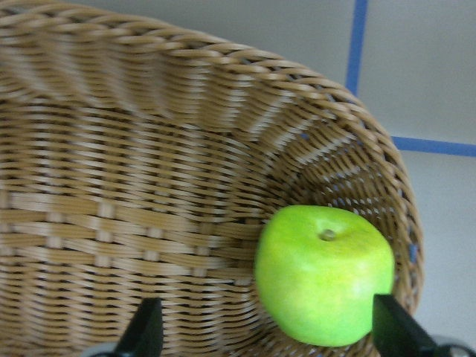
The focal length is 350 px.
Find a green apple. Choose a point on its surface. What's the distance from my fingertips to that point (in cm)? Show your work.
Where the fingertips would meet: pixel (264, 303), depth ≈ 16.0 cm
Green apple: pixel (321, 249), depth ≈ 19.5 cm
Forward = object depth - fingertip depth = 19.5 - 16.0 = 3.5 cm
Right of the fingertips ≈ 3.4 cm
Down from the fingertips ≈ -1.8 cm
Straight-line distance = sqrt(forward^2 + right^2 + down^2) = sqrt(3.5^2 + 3.4^2 + (-1.8)^2) = 5.2 cm
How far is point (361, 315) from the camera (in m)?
0.192
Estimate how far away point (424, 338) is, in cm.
11.1
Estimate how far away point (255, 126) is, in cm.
22.8
